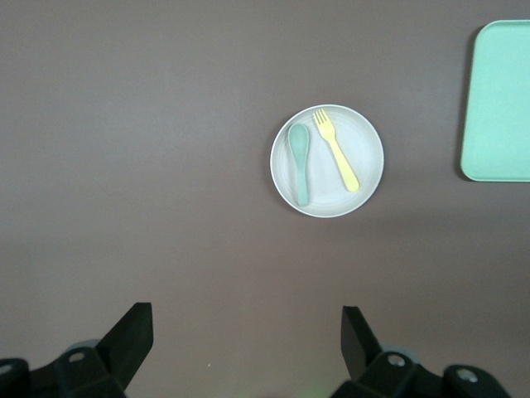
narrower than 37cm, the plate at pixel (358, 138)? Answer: Yes
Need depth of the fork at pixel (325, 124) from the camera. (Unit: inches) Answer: 22.6in
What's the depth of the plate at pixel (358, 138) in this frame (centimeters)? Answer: 57.7cm
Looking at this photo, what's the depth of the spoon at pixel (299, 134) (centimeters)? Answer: 57.0cm
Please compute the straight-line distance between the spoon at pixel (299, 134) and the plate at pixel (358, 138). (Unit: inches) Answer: 4.2in
